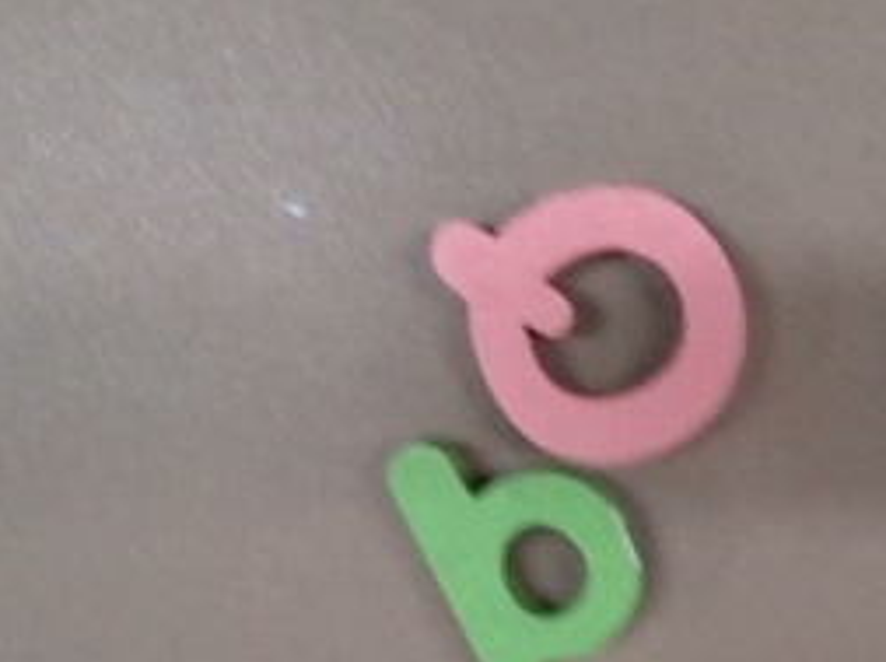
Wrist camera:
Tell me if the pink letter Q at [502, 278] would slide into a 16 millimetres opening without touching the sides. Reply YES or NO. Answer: NO
